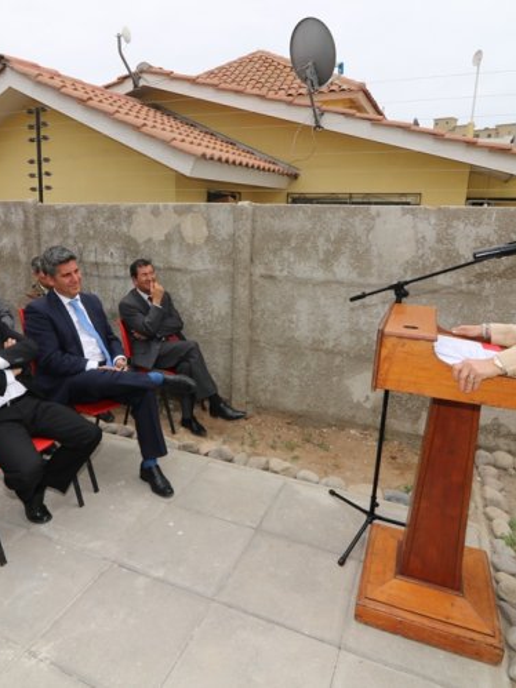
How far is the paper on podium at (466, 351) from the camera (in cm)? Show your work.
Endpoints: (433, 345), (494, 356)
Actual size ≈ 26.6 cm
Size in pixels = √((494 − 433)² + (356 − 345)²) = 62 px
Focal length ≈ 470 px
Distance = focal length × actual size ÷ size in pixels = 470 × 26.6 ÷ 62 = 201.6 cm
